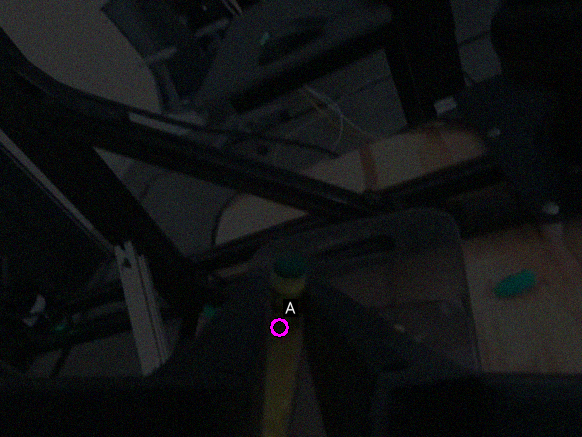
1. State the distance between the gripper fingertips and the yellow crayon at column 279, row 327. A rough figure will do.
roughly 1 centimeter
